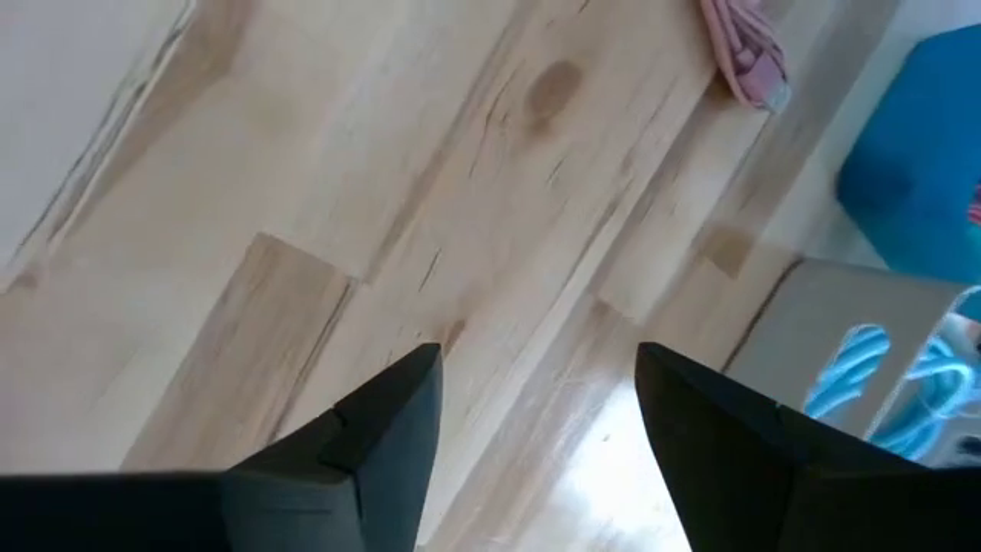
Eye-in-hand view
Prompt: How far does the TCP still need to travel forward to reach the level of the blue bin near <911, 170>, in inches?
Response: Close to 6.3 inches.

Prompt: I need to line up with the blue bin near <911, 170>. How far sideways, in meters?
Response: 0.199 meters to the right or so.

